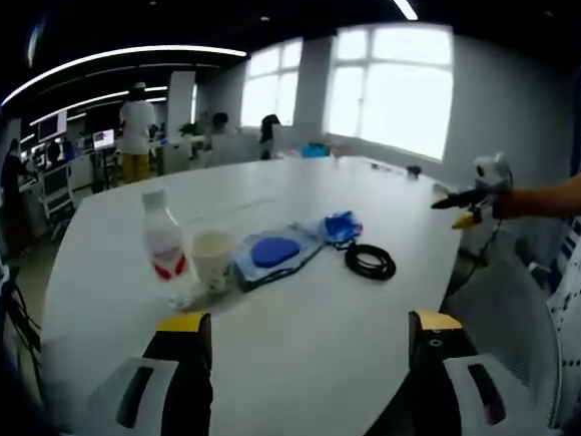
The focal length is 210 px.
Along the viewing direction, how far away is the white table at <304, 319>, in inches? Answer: 11.2
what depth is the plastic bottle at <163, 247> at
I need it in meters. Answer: 0.226
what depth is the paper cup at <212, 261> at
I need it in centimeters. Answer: 27.9
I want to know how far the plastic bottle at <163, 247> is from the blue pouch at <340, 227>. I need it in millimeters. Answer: 413
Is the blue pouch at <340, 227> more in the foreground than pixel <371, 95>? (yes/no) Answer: yes
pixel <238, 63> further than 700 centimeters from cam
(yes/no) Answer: no
